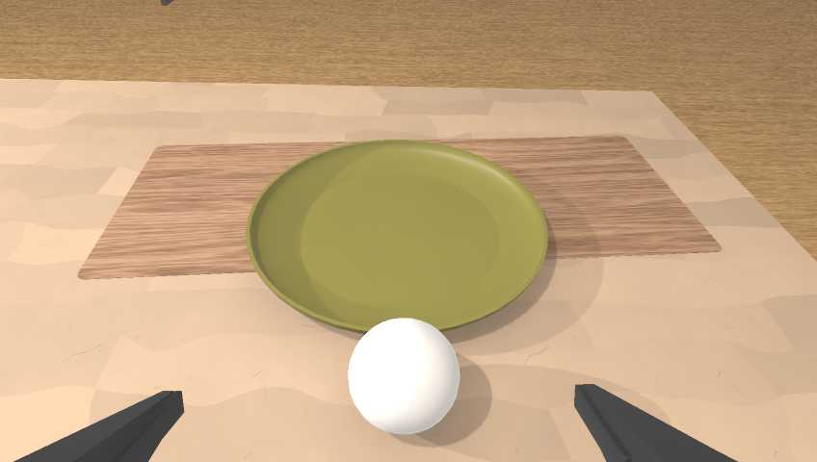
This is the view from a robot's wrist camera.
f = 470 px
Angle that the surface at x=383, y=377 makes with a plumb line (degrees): 51
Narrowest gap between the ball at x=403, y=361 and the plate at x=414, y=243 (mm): 7
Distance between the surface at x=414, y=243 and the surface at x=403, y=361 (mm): 173
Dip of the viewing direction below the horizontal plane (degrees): 41
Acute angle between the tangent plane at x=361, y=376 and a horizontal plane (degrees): 56
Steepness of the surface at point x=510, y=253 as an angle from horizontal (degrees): 13
